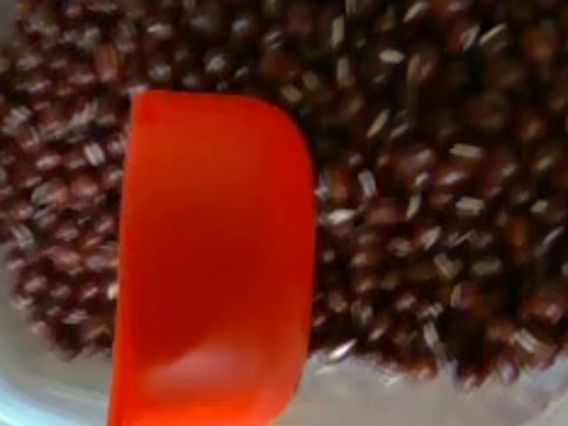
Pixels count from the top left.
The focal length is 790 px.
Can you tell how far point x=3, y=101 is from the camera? 18.5 cm.
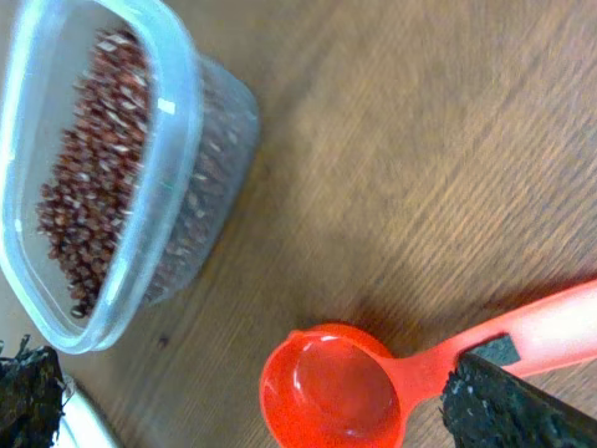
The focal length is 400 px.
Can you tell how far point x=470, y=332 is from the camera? 14.0 cm.
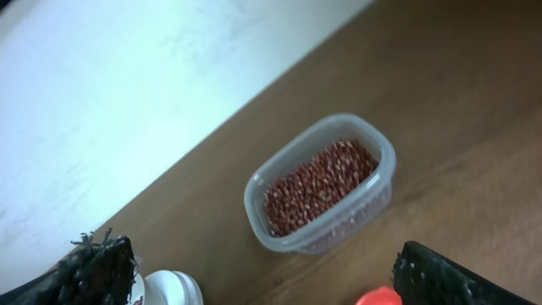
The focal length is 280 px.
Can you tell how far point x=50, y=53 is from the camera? 47.2 cm.
